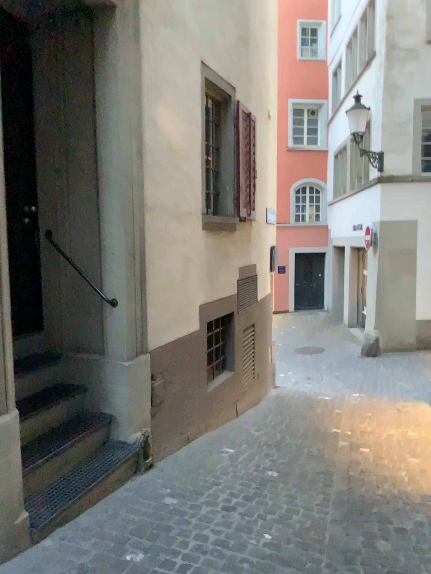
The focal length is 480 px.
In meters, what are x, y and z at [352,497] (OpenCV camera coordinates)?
(0.94, 1.48, 3.23)

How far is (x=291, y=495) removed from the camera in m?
3.19

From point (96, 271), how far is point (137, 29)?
165 centimetres

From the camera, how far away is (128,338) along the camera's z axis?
129 inches

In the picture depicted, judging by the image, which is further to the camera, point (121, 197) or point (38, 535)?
point (121, 197)

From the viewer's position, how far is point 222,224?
491cm

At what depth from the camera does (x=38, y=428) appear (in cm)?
296

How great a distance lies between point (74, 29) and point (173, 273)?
1898 mm

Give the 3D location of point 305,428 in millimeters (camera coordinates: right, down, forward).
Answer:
(907, 1478, 4762)

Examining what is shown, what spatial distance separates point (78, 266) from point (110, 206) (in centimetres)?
53

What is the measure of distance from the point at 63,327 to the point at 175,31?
8.28 ft

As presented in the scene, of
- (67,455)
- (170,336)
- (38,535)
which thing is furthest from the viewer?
(170,336)

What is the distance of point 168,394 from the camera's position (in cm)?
387

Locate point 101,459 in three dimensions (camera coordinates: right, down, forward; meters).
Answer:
(-0.74, 1.17, 3.10)

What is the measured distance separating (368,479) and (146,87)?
10.8 ft

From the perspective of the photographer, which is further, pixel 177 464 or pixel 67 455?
pixel 177 464

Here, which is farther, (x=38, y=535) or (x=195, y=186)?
(x=195, y=186)

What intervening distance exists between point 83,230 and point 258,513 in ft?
7.22

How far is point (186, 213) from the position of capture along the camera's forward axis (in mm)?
4145

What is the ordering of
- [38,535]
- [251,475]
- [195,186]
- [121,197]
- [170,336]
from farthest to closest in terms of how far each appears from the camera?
[195,186]
[170,336]
[251,475]
[121,197]
[38,535]

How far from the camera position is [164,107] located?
12.2ft

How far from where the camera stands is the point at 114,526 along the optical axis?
2.58 m

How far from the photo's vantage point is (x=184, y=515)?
2.78 m
